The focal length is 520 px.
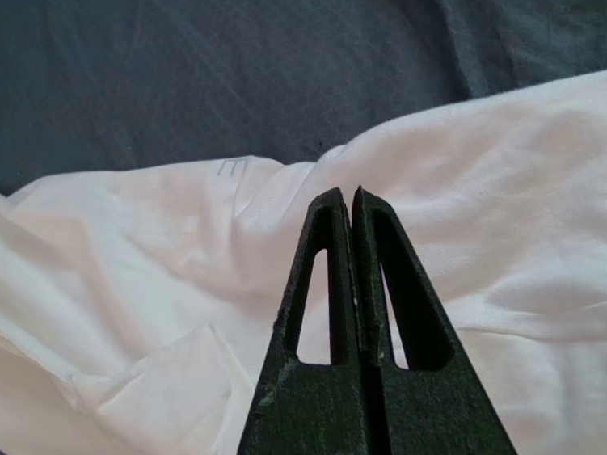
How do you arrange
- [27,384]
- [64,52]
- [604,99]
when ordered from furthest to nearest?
1. [64,52]
2. [27,384]
3. [604,99]

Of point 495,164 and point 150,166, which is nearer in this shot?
point 495,164

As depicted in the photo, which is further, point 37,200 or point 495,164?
point 37,200

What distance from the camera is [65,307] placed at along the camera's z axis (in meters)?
0.266

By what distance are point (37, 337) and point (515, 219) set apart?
229 millimetres

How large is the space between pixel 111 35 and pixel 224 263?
21.1 cm

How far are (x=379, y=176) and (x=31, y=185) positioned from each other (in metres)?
0.239

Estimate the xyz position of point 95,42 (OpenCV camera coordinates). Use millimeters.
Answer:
(-147, -130, 362)

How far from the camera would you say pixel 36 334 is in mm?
260

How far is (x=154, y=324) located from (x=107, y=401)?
0.150 feet

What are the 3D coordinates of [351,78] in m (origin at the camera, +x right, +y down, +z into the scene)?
(0.023, -0.074, 0.258)

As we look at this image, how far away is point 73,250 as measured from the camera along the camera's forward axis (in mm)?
284

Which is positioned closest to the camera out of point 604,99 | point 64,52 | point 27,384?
point 604,99

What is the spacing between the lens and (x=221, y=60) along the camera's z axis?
0.302 meters

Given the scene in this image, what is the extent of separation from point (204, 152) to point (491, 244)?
0.174 m

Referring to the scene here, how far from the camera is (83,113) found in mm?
347

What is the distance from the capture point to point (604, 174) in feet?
0.532

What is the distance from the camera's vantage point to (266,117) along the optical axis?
0.906ft

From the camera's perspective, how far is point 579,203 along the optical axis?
0.531 ft

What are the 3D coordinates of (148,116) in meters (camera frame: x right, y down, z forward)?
(-0.096, -0.068, 0.318)

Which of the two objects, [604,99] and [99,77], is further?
[99,77]

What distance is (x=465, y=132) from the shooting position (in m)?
0.187

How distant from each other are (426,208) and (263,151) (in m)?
0.113
